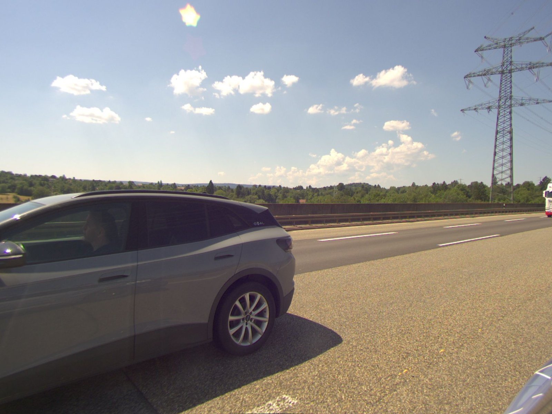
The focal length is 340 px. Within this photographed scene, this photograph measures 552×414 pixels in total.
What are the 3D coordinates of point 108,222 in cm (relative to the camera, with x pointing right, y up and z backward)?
(-134, -11, -272)

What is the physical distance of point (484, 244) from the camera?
12.7 metres

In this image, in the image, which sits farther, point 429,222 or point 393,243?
point 429,222

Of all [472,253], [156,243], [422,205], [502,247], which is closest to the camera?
[156,243]

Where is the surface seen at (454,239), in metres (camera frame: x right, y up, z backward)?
(7.33, -1.30, -14.16)

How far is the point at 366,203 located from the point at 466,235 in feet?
35.0

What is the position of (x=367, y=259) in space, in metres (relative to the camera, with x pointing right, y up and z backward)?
(2.49, -1.36, -9.35)

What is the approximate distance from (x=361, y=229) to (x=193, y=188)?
17117mm

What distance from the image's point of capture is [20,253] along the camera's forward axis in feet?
7.80

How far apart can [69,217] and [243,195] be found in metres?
1.68

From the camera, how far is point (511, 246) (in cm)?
1192

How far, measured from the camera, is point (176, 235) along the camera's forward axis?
310 centimetres

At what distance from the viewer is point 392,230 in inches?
712

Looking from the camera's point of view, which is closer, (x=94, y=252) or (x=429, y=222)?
(x=94, y=252)

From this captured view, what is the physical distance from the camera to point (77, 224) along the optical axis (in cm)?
261

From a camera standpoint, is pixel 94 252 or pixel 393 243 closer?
pixel 94 252

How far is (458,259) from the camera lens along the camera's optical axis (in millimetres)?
9264

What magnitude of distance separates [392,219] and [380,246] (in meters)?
15.6

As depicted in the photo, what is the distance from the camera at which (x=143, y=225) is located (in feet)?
10.8

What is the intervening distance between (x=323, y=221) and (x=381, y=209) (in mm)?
6942

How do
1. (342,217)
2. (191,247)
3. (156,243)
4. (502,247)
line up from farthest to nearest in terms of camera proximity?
(342,217) > (502,247) > (191,247) > (156,243)

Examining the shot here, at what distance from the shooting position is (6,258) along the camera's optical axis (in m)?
2.26

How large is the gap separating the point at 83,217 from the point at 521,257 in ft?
35.9
